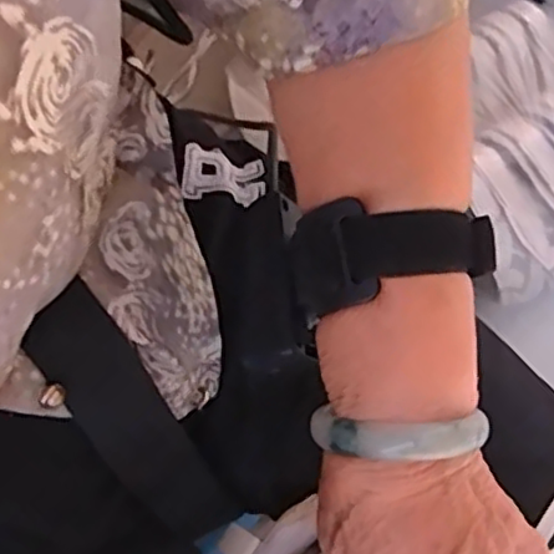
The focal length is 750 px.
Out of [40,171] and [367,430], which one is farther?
[367,430]

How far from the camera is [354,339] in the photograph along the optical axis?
0.258 metres

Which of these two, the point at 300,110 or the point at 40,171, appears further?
the point at 300,110

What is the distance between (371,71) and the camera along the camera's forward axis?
0.826 feet

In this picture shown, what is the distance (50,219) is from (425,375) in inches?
5.07

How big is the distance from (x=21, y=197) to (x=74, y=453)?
0.392ft

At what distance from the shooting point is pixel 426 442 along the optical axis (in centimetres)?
25.3

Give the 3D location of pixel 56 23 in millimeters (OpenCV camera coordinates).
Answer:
(-52, -60, 196)

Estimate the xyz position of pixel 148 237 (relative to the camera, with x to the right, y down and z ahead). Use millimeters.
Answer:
(-51, -15, 315)

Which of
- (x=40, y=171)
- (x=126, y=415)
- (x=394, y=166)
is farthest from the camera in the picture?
(x=126, y=415)

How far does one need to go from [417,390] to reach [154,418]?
0.111 meters

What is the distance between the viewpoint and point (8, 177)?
0.196 m

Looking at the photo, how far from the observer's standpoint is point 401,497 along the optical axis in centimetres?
25.9

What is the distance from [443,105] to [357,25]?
38mm

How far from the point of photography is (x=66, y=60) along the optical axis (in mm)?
204

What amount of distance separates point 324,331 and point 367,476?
0.054 m

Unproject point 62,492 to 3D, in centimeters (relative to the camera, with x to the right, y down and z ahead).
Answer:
(-8.2, 8.3, 28.6)

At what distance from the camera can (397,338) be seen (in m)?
0.252

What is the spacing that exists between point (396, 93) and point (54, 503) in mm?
193

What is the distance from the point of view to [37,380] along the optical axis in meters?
0.269

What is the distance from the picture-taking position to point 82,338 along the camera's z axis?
0.278 metres

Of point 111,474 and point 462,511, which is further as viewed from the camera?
point 111,474

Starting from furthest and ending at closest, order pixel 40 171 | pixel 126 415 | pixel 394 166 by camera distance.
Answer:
pixel 126 415, pixel 394 166, pixel 40 171
